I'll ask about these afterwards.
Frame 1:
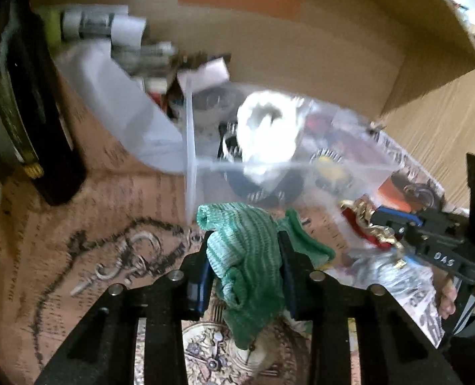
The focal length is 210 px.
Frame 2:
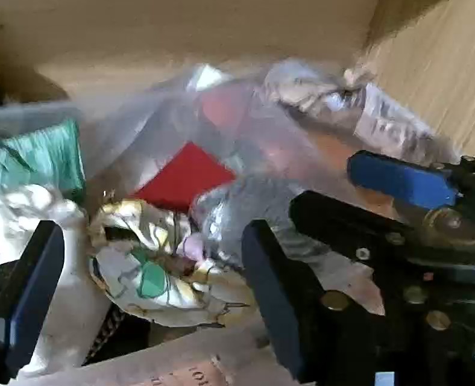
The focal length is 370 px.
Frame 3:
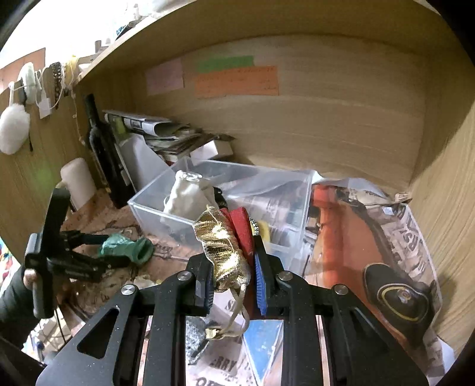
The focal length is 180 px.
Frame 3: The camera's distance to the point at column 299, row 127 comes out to thirty-three centimetres.
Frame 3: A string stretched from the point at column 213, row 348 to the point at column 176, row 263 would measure fourteen centimetres.
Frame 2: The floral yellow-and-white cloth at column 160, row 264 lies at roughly fourteen centimetres from the camera.
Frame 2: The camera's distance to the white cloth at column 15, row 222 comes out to twelve centimetres.
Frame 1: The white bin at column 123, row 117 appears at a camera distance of twenty centimetres.
